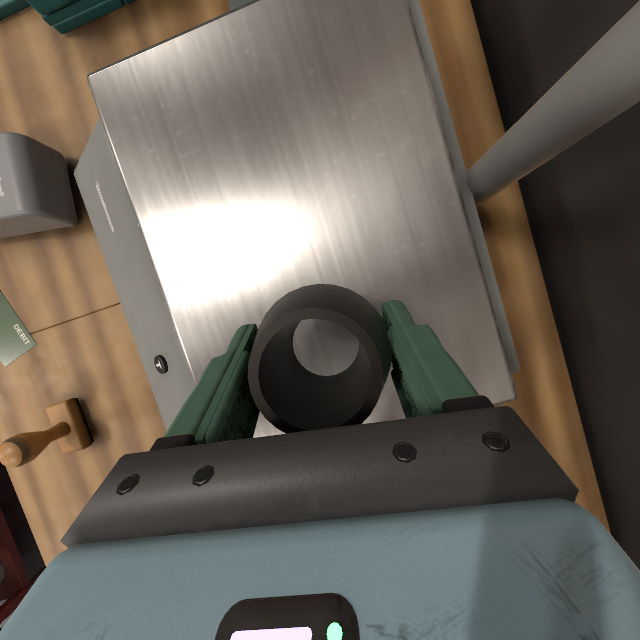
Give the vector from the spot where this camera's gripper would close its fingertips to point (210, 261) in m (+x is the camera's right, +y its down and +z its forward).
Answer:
(-0.082, -0.051, 0.052)

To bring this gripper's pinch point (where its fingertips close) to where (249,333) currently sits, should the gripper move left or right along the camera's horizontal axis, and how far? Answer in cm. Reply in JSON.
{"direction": "left", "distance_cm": 3.7}

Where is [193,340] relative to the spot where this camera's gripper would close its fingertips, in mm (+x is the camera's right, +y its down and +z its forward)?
(-97, 7, 58)

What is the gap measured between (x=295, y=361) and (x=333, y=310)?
75 mm

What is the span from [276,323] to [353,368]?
0.070 meters

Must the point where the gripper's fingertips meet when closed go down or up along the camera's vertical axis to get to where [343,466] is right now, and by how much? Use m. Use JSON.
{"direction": "down", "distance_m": 0.021}

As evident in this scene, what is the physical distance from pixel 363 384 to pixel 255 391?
42mm

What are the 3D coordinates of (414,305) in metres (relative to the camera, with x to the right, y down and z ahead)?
(0.067, -0.010, 0.197)

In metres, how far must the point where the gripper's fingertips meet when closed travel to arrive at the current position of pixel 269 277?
0.074

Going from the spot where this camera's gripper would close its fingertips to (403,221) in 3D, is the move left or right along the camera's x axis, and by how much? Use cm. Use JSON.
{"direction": "right", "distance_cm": 5.7}

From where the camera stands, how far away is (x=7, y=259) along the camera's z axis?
1.086 feet

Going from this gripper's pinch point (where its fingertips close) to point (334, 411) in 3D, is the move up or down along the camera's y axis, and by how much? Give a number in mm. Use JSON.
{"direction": "down", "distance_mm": 29}

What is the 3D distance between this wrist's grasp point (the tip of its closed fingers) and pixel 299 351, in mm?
57

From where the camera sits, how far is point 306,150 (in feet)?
0.634

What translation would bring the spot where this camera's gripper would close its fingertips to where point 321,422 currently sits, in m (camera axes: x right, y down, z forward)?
(-0.001, 0.031, -0.048)

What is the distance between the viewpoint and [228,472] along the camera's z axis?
0.197 ft

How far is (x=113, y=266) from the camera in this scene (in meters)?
0.272

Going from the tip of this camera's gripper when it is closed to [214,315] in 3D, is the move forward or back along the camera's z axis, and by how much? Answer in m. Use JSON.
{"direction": "forward", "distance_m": 0.055}

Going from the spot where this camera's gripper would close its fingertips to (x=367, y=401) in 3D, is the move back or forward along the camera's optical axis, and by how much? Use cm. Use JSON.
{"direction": "back", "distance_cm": 5.7}

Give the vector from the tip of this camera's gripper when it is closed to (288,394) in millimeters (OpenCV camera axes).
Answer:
(-15, 24, -32)
